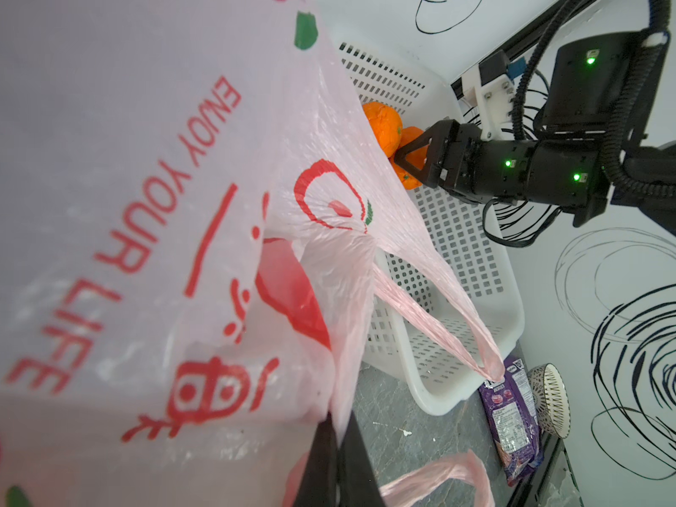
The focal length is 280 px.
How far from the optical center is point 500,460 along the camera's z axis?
1.460 feet

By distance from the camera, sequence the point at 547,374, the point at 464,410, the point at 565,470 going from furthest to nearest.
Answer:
the point at 565,470, the point at 547,374, the point at 464,410

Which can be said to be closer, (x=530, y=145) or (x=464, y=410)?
(x=530, y=145)

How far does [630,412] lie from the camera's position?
534 millimetres

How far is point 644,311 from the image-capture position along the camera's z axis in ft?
1.67

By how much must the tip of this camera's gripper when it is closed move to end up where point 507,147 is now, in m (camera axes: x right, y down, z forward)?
(0.172, -0.151, 0.193)

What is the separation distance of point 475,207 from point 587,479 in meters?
0.63

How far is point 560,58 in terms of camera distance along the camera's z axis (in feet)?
0.79

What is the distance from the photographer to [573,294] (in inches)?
22.76

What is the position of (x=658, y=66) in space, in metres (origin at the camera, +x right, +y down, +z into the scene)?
(0.234, -0.128, 0.210)

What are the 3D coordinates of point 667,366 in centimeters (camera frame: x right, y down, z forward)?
(57.3, 18.4, 49.5)

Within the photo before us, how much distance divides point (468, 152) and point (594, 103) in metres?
0.10

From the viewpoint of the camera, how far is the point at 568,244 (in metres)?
0.58

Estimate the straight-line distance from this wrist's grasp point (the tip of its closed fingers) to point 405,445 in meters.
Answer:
0.29

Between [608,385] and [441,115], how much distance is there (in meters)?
0.59

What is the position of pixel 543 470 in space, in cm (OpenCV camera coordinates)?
(38.1, 37.5, 52.2)

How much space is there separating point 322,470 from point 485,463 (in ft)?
1.59

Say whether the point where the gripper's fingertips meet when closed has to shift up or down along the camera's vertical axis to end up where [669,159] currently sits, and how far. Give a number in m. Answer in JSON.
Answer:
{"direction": "up", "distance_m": 0.114}

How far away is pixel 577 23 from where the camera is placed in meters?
0.53

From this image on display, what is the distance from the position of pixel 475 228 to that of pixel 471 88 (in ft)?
0.54

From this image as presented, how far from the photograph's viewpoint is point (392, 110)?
35.0 cm

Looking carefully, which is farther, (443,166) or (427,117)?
(427,117)

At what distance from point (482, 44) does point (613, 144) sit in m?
0.49

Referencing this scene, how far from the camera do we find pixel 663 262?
1.594ft

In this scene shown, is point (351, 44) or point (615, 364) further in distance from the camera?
point (615, 364)

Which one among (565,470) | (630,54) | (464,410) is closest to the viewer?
(630,54)
